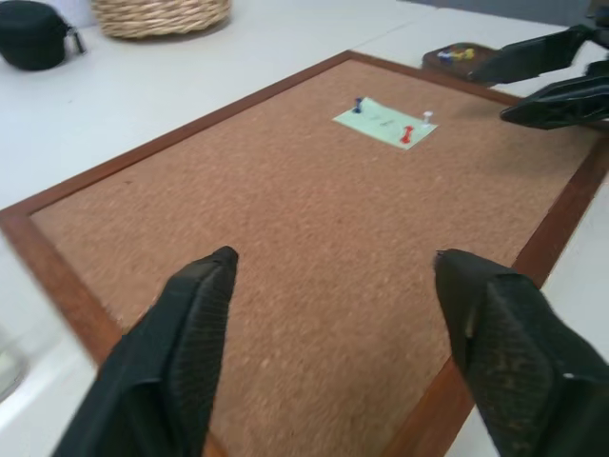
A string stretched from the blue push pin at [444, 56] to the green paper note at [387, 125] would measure 189 millimetres.
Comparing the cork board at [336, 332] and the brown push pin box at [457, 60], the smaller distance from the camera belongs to the cork board.
